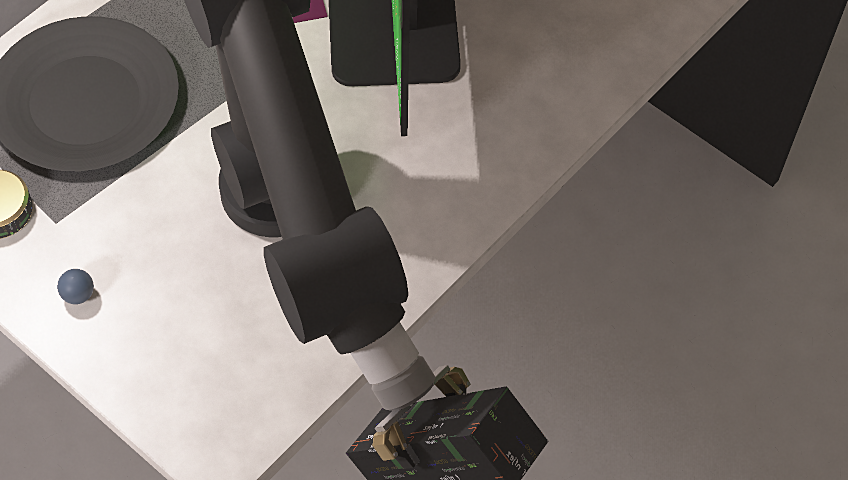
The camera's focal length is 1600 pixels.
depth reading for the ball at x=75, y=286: 1.88 meters
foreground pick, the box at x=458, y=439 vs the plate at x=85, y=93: the box
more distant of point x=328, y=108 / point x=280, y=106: point x=328, y=108
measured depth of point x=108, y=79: 2.08 meters
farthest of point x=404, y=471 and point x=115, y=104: point x=115, y=104
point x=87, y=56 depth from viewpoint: 2.10 meters
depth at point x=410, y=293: 1.93 meters
